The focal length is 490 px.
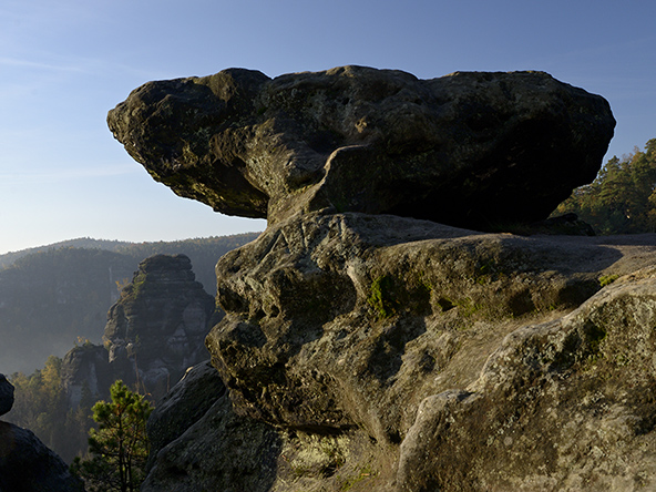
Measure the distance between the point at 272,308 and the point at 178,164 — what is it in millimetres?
7578

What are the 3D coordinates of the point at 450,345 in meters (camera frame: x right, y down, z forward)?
(1.88, 1.52, 7.57)

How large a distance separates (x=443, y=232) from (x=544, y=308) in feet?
10.7

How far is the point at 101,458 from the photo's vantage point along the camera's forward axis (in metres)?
18.7

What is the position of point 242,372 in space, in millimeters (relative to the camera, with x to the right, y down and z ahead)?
(-1854, 2735, 10494)

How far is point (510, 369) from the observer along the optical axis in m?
5.68

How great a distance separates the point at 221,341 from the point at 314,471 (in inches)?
131

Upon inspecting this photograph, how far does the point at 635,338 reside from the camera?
514cm

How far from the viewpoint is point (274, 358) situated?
9.77 metres

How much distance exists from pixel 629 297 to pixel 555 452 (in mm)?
1821

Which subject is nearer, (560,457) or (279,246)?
(560,457)

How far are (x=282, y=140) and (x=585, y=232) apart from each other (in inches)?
392

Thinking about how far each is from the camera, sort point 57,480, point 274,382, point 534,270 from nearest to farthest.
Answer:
point 534,270
point 274,382
point 57,480

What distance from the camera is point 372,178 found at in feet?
42.7

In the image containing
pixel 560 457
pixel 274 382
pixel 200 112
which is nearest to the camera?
pixel 560 457

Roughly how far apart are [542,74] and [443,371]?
11.7 meters

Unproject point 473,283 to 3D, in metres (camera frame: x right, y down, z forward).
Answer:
(2.31, 0.59, 7.83)

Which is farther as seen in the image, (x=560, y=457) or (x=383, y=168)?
(x=383, y=168)

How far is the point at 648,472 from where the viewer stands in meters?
4.31

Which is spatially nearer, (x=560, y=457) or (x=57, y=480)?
(x=560, y=457)

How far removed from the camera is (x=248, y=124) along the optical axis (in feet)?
47.3

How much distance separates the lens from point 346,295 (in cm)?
945

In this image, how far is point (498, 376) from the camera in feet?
18.8
